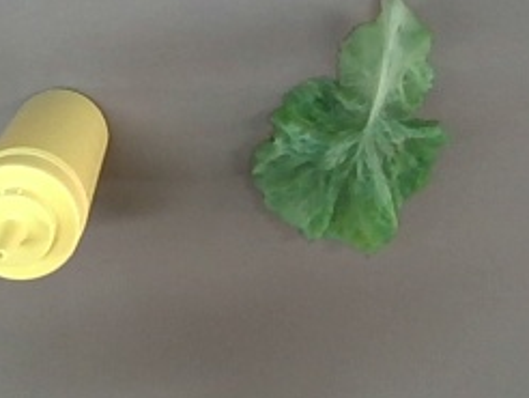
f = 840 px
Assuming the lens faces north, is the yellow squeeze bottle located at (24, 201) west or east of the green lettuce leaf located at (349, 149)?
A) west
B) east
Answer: A
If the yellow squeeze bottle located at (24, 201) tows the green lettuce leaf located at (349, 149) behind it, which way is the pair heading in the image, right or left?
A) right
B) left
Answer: B
